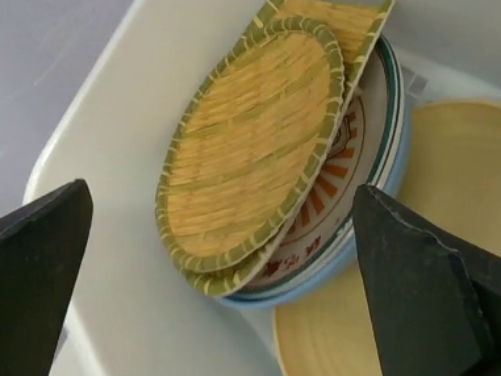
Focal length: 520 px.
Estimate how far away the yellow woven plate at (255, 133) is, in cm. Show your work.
Physical span: about 17.5 cm
Edges: (188, 270), (312, 20)
Apparent span = sqrt((312 - 188)^2 + (270 - 20)^2) = 279 px
Depth = focal length * physical span / apparent span = 520 * 17.5 / 279 = 32.6 cm
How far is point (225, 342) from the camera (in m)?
0.326
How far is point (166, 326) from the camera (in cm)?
30.8
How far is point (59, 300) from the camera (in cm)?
12.7
